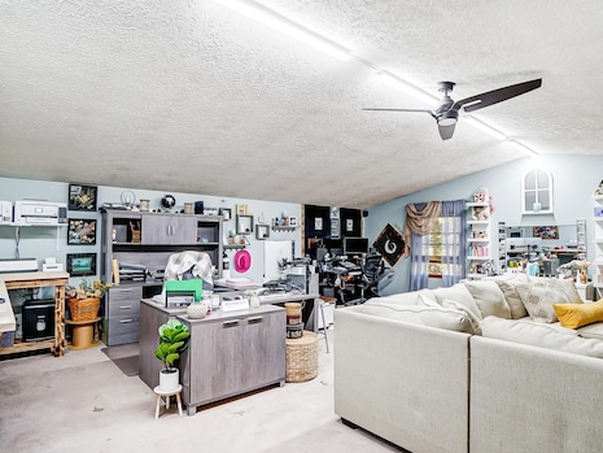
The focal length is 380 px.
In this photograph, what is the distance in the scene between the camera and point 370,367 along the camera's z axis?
8.48ft

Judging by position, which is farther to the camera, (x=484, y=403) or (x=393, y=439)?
(x=393, y=439)

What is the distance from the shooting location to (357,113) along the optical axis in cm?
422

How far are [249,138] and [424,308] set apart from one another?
114 inches

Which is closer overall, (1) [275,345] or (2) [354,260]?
(1) [275,345]

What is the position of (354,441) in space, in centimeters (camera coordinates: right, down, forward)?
(36, 144, 255)

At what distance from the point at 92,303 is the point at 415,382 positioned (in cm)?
416

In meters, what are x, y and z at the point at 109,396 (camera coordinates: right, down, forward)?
(-1.64, 1.46, 3.31)

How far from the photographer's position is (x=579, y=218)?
626 cm

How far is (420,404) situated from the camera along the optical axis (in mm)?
2279

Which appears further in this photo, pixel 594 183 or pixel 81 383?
pixel 594 183

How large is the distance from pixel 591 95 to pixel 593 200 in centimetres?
333

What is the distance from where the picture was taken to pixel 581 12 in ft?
7.27

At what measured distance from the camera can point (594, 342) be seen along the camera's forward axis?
1.85m

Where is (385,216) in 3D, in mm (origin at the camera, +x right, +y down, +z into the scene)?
(1952, -239, 8861)

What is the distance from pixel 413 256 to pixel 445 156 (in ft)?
8.87

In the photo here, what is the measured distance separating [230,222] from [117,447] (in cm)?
454

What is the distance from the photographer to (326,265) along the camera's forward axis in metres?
7.52

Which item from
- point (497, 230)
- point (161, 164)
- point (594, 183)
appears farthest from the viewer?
point (497, 230)

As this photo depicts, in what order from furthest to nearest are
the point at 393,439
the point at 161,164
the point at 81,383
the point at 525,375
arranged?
the point at 161,164 > the point at 81,383 > the point at 393,439 > the point at 525,375

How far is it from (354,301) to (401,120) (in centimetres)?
402

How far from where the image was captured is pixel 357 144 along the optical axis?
16.9 feet

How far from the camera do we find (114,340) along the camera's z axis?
4.87 meters
